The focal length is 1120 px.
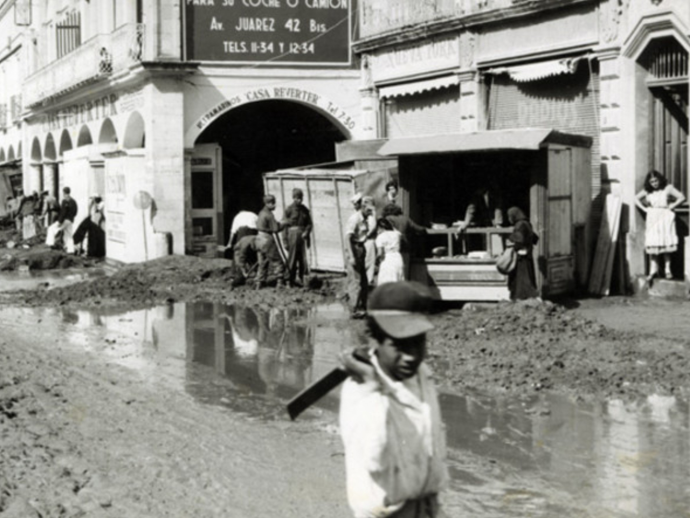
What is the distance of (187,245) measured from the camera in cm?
2633

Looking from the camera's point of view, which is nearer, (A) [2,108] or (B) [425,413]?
(B) [425,413]

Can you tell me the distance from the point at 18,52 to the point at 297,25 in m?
26.7

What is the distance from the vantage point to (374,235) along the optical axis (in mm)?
16016

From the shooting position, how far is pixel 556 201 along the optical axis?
16.4 m

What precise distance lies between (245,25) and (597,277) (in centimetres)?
1285

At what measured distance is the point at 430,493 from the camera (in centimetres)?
412

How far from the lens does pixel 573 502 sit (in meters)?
7.05

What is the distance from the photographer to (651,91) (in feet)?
55.7

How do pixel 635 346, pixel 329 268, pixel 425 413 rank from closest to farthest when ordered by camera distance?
pixel 425 413
pixel 635 346
pixel 329 268

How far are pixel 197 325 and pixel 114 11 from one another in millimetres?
18745

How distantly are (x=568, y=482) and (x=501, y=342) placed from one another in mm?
5302

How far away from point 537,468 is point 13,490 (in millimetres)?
3574

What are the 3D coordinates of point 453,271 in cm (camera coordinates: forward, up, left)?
(1655, -18, -159)

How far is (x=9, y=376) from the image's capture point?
451 inches

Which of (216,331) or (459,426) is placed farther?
(216,331)

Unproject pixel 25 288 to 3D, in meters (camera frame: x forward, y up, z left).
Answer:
(21.15, -0.57, 6.08)

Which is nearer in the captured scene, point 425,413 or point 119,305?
point 425,413

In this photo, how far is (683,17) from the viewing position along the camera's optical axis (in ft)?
52.1

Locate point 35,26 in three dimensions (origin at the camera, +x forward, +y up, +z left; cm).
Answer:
(4523, 947, 1259)

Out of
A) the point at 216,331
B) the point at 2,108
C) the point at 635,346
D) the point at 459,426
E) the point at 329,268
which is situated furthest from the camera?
the point at 2,108

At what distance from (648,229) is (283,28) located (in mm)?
13165

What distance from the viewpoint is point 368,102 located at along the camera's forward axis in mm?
24072
